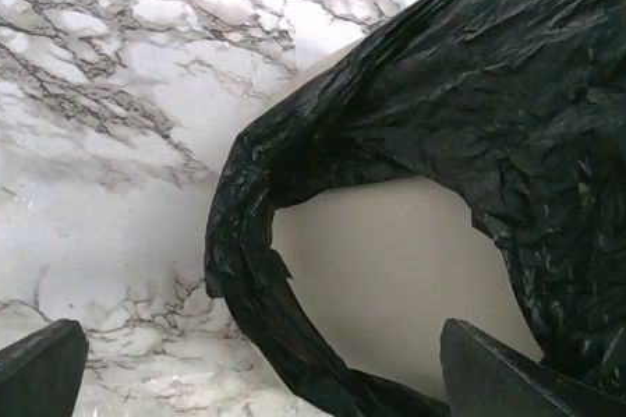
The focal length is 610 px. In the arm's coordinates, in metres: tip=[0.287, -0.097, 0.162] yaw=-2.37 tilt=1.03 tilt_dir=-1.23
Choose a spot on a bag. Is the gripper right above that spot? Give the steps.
Bag: pixel (622, 82)
Where the gripper would land: (82, 304)
Offset right in the image: about 0.042 m
Offset up in the image: about 0.053 m
Image right, in the arm's axes = (cos(yaw), sin(yaw)) = (cos(-2.37), sin(-2.37)) = (-0.717, -0.697)
Image up, in the arm's axes = (-sin(yaw), cos(yaw)) = (0.697, -0.717)
Move = offset right * image right + offset up * image up = 0.042 * (-0.717, -0.697) + 0.053 * (0.697, -0.717) = (0.007, -0.067) m
Target = tip + move = (0.287, -0.097) + (0.007, -0.067) = (0.294, -0.164) m
Length of the move = sqrt(0.007^2 + (-0.067)^2) = 0.067 m
Lined up (within 0.02 m)? 0.067 >= 0.02, so no
